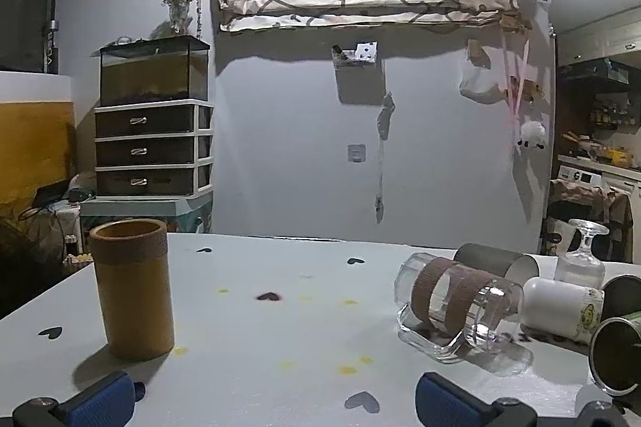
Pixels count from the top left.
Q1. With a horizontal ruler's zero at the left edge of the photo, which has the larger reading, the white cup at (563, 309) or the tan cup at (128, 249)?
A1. the white cup

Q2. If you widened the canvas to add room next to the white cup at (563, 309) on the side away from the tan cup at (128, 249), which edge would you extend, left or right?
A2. right

